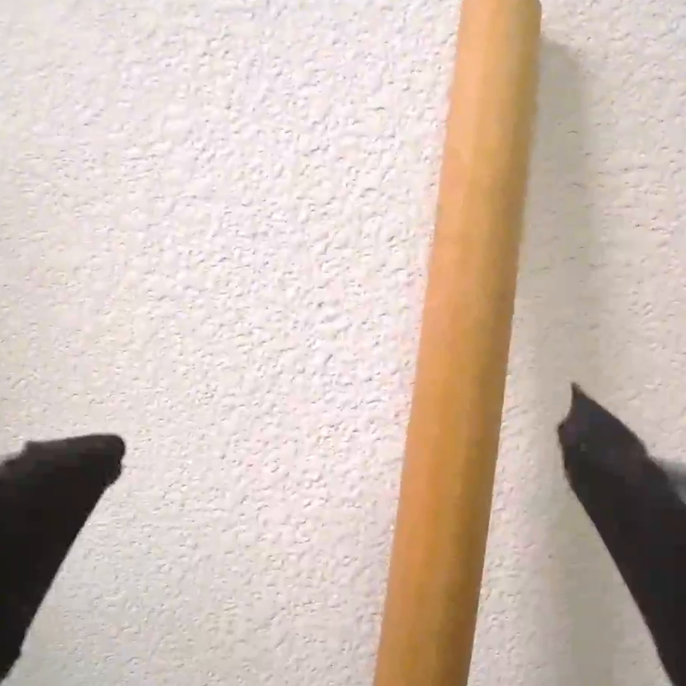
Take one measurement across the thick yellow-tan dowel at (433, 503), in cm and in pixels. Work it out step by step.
Real size ≈ 2.9 cm
Endpoints: (399, 499), (490, 512)
Size in the image = sqrt((490 - 399)^2 + (512 - 499)^2) = 92 px
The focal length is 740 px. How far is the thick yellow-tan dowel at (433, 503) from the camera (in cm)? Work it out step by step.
Distance from the camera = focal length * real size / size in the image = 740 * 2.9 / 92 = 23.3 cm
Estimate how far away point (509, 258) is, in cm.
24.6
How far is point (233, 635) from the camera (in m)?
0.32
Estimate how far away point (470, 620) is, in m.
0.23
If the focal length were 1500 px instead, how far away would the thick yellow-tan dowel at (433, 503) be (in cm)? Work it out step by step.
Distance from the camera = focal length * real size / size in the image = 1500 * 2.9 / 92 = 47.3 cm
